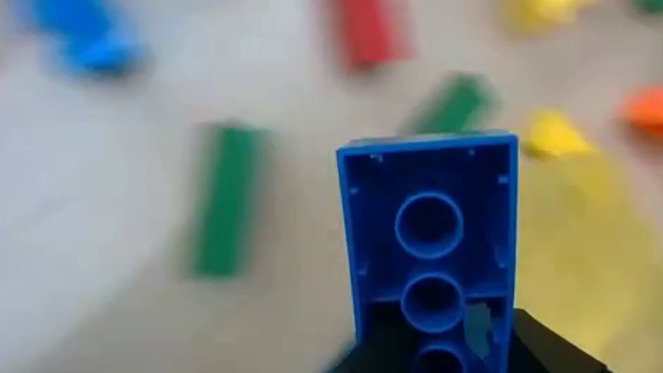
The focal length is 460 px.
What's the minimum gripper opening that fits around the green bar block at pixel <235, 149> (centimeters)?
Roughly 2.4 centimeters.

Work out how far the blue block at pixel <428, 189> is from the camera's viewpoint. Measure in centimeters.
8.4 centimeters, roughly.

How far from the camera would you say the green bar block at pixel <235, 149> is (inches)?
I'd estimate 8.8 inches.

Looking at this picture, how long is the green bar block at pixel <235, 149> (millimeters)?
Approximately 73 millimeters.

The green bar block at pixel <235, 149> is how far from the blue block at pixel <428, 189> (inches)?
Just about 6.6 inches.

